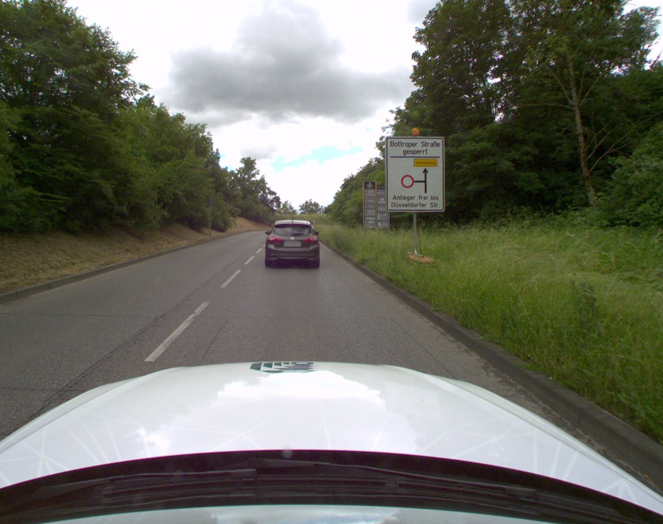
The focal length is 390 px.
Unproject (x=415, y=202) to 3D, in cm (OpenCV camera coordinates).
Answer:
(218, -161, 1077)

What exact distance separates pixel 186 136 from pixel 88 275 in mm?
16602

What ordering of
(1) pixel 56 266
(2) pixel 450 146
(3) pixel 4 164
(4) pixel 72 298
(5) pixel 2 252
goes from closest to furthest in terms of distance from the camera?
(4) pixel 72 298 < (3) pixel 4 164 < (5) pixel 2 252 < (1) pixel 56 266 < (2) pixel 450 146

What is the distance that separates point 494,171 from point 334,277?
12074 millimetres

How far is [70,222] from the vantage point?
13.1 metres

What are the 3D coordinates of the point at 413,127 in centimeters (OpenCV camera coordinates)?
(449, -755, 2207)

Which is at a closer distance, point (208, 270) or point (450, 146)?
point (208, 270)

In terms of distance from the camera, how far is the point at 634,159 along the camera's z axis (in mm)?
13357

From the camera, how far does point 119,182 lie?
14195mm

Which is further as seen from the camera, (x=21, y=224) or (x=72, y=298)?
(x=21, y=224)

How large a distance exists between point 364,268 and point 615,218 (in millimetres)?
8190

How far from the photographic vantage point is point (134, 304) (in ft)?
21.9

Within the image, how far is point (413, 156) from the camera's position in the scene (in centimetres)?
1067

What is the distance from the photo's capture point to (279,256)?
461 inches

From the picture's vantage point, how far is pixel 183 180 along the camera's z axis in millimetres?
21951

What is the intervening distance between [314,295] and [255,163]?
63.3 meters

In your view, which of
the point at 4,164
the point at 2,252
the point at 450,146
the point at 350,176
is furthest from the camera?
the point at 350,176

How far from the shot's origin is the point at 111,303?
6.72 meters

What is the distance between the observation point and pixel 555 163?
73.7 feet

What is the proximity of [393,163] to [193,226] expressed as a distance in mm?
22751

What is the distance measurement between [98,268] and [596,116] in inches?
826

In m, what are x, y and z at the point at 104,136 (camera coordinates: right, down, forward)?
(-8.00, -4.30, 12.24)
